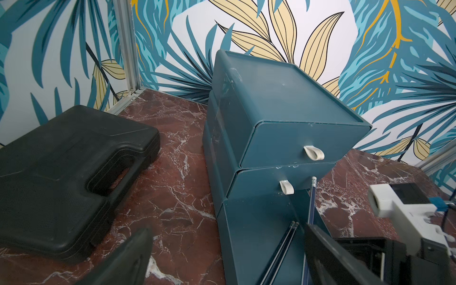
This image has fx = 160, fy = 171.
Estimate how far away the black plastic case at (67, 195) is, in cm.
26.6
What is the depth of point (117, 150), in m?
0.291
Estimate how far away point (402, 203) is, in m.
0.181
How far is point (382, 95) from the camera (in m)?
0.530
